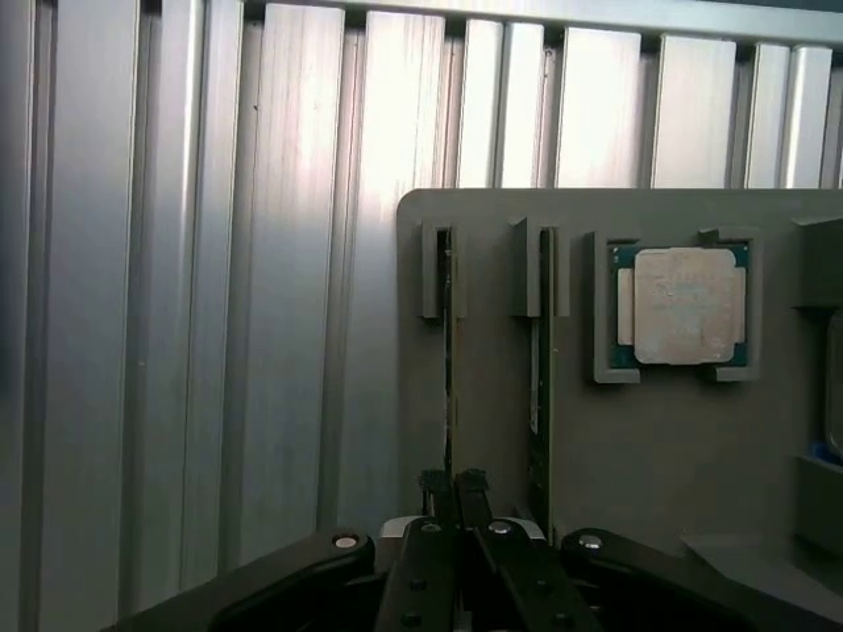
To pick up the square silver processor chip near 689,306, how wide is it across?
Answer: about 4.2 centimeters
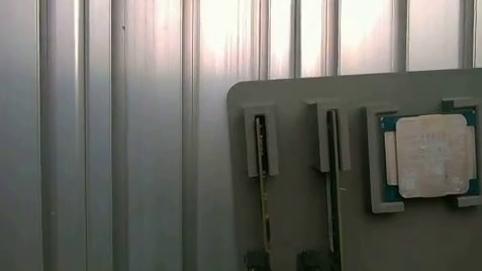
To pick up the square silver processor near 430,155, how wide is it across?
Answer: about 4.8 centimeters
